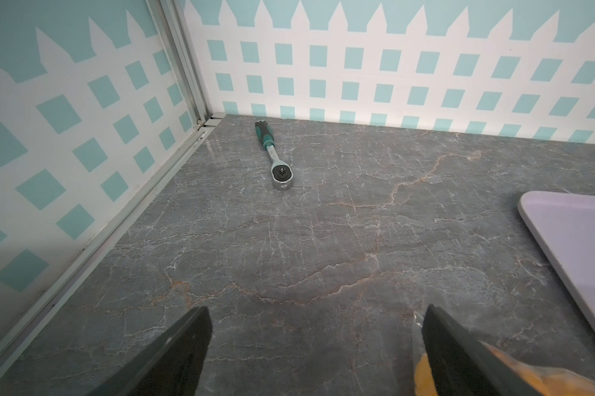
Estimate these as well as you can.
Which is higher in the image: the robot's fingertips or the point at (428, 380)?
the robot's fingertips

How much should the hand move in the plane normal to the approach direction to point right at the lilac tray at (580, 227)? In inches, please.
right by 11 inches, down by 2 inches

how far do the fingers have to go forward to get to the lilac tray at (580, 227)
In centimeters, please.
14 centimeters

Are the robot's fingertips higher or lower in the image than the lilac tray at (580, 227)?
lower

